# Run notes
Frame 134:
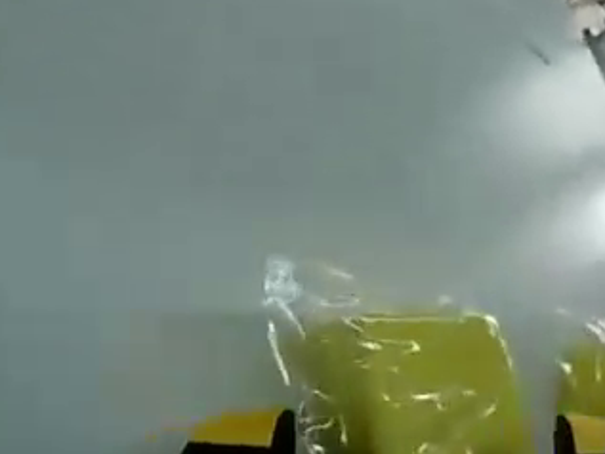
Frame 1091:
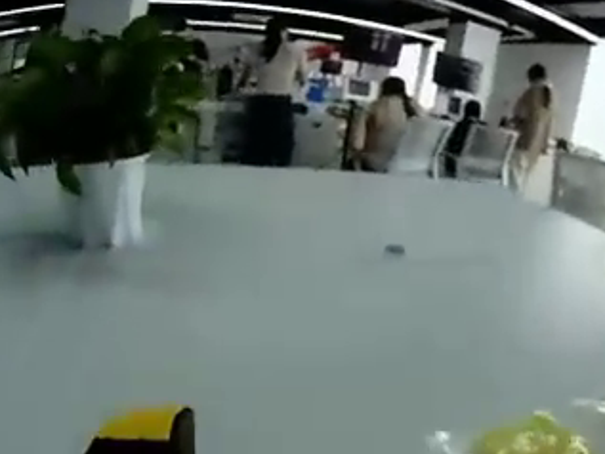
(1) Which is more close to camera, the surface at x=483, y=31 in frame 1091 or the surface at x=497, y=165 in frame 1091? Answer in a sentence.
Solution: The surface at x=497, y=165 in frame 1091 is closest.
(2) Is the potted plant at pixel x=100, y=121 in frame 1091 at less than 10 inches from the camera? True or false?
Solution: False
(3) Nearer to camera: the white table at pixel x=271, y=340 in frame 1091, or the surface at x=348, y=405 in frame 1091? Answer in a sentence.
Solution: It's the surface at x=348, y=405 in frame 1091.
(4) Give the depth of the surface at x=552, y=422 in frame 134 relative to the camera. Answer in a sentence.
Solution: It's roughly 8.0 inches from the lens.
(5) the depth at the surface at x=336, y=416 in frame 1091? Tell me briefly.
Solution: Roughly 11.7 inches from the viewpoint.
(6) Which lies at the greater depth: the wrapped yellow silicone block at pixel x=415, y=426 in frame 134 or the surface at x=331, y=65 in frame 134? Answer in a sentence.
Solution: I think the surface at x=331, y=65 in frame 134.
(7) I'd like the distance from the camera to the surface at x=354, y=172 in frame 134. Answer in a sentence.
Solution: It's about 7.3 inches away.
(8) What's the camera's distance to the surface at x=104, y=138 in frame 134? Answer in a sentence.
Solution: That's 5.1 inches.
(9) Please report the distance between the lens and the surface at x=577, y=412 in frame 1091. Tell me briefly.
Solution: Close to 10.9 inches.
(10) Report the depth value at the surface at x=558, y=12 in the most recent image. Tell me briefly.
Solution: Maybe 134.3 inches.
